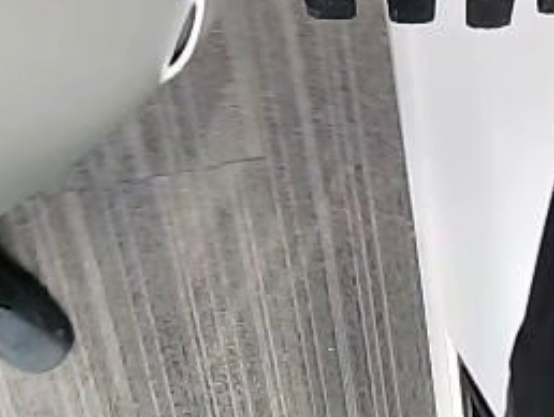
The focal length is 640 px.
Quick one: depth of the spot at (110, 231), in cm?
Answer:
about 68.9 centimeters
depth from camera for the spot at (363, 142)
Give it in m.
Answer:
about 0.675 meters
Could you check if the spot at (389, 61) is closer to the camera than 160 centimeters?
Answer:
yes
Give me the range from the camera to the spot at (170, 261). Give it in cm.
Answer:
about 70.3 centimeters
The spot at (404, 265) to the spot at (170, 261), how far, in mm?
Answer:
about 247 millimeters
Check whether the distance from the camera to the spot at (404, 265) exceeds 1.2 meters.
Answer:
no
